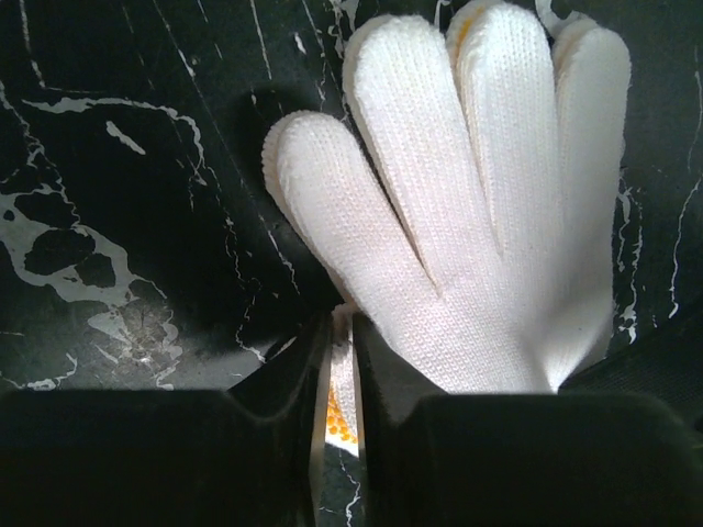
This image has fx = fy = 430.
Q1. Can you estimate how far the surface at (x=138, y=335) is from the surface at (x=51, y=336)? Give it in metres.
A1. roughly 0.023 m

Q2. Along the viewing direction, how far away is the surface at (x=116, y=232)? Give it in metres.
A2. The camera is 0.117 m from the surface at (x=116, y=232).

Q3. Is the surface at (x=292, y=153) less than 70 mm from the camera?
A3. Nope.

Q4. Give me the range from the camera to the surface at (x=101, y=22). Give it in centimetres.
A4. The camera is 9.8 cm from the surface at (x=101, y=22).

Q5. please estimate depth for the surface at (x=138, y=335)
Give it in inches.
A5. The surface at (x=138, y=335) sits about 5.2 in away.

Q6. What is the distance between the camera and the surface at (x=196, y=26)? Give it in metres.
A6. 0.105 m, roughly.

